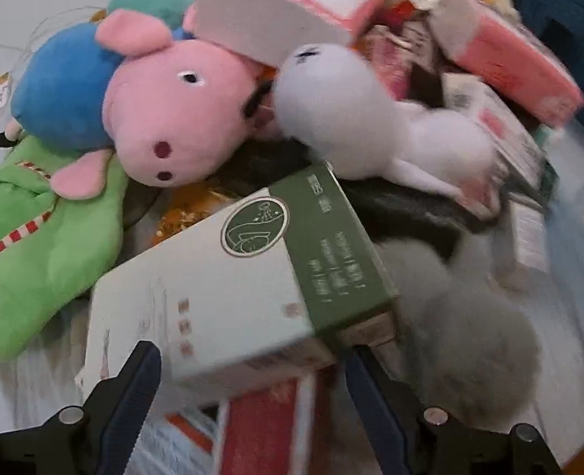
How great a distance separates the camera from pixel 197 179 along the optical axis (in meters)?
0.16

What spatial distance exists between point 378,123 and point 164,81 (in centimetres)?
10.8

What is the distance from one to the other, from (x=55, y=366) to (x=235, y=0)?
25.8cm

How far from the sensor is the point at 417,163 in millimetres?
165

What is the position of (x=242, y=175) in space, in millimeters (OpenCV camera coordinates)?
(-29, -37, 200)

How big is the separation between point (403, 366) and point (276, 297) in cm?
6.5

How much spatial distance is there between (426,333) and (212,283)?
90 mm

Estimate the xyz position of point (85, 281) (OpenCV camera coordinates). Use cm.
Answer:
(-11.8, 2.4, 16.8)

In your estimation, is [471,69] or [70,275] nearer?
[70,275]

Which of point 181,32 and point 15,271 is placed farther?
point 181,32

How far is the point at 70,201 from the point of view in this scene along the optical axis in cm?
18.3

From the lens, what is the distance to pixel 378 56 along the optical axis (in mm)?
193

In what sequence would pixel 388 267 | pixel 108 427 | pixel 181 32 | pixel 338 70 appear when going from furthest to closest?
pixel 181 32 → pixel 388 267 → pixel 338 70 → pixel 108 427

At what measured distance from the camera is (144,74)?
0.510 feet

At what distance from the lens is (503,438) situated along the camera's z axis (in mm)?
67

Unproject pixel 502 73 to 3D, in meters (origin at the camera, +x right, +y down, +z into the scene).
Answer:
(0.154, -0.118, 0.189)

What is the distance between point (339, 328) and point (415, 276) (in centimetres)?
6.7

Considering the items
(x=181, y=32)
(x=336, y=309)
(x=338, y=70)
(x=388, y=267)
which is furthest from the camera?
(x=181, y=32)

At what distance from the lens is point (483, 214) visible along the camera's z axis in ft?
0.68

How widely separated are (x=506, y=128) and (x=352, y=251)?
0.17 metres

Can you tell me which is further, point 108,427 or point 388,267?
point 388,267

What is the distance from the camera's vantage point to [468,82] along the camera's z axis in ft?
0.66

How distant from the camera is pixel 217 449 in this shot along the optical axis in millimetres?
122
